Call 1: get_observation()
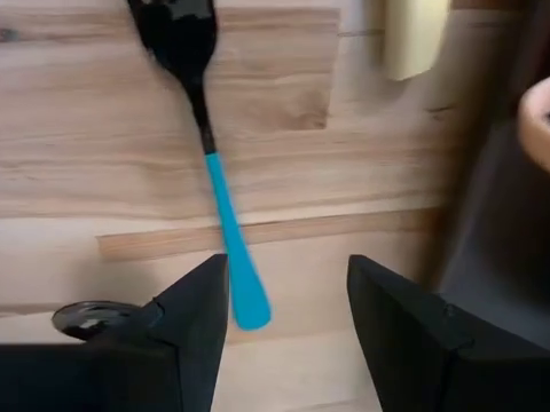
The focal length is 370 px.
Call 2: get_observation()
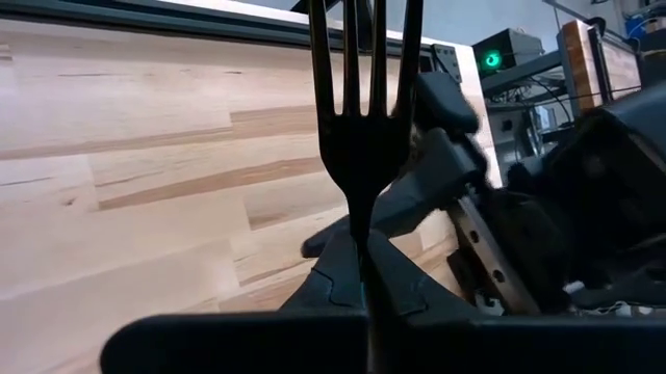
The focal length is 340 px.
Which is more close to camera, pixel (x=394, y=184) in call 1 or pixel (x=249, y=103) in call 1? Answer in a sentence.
Looking at pixel (x=394, y=184) in call 1 and pixel (x=249, y=103) in call 1, what sits nearer the lens is pixel (x=249, y=103) in call 1.
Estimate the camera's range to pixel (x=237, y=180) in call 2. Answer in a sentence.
The estimated depth of pixel (x=237, y=180) in call 2 from the camera is 315mm.
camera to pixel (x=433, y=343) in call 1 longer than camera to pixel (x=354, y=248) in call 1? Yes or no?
no
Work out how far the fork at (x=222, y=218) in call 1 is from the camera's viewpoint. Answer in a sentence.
In camera coordinates, the fork at (x=222, y=218) in call 1 has a depth of 164mm.
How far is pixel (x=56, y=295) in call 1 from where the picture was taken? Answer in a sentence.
Seen from the camera, pixel (x=56, y=295) in call 1 lies at a depth of 172mm.
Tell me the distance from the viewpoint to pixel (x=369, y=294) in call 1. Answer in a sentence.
The range from the camera to pixel (x=369, y=294) in call 1 is 89mm.
